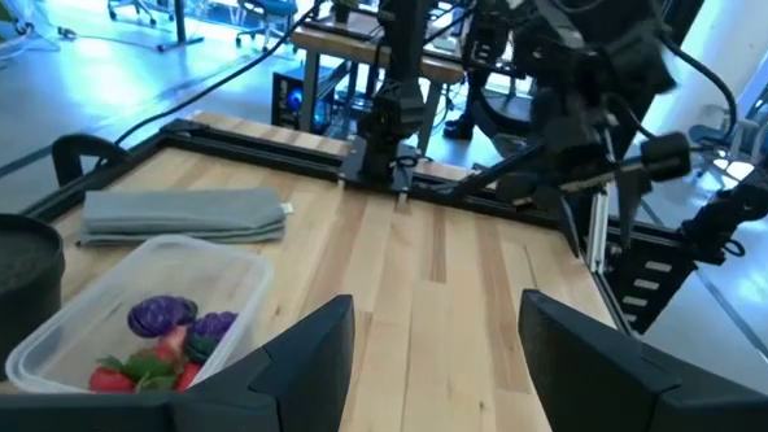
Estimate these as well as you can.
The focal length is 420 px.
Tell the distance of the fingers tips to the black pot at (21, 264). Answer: The black pot at (21, 264) sits 385 millimetres from the gripper's fingertips.
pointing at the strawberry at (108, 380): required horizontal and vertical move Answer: Aiming the tool tip at the strawberry at (108, 380) without moving forward requires 233 millimetres left and 158 millimetres down.
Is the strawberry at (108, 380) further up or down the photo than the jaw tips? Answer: In the photo, the strawberry at (108, 380) appears further down.
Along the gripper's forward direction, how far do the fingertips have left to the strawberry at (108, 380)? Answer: Depth-wise, along the approach, the strawberry at (108, 380) lies in front of the fingers by 166 millimetres.
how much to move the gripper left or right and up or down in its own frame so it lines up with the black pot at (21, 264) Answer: In the gripper frame, pointing the fingers straight at the black pot at (21, 264) calls for a shift of 313 millimetres left and 79 millimetres down.
